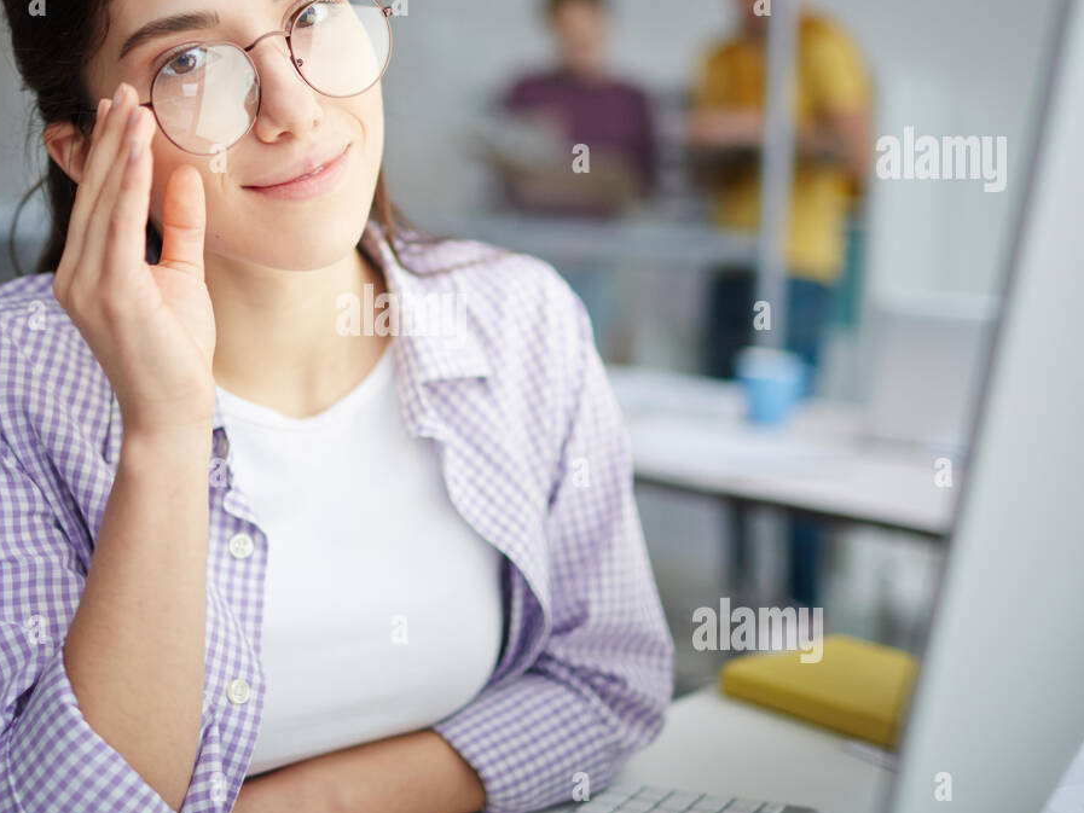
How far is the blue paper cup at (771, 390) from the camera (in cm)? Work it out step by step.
Edges: (770, 347), (770, 425)
True size ≈ 13.4 cm
Size in pixels = 425 - 347 = 78 px
Focal length ≈ 1280 px
Depth = focal length · true size / size in pixels = 1280 · 13.4 / 78 = 219.9 cm
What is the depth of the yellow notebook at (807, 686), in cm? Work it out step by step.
Edges: (721, 668), (904, 724)
True size ≈ 15.6 cm
Size in pixels = √((904 - 721)² + (724 - 668)²) = 191 px
Depth = focal length · true size / size in pixels = 1280 · 15.6 / 191 = 104.5 cm
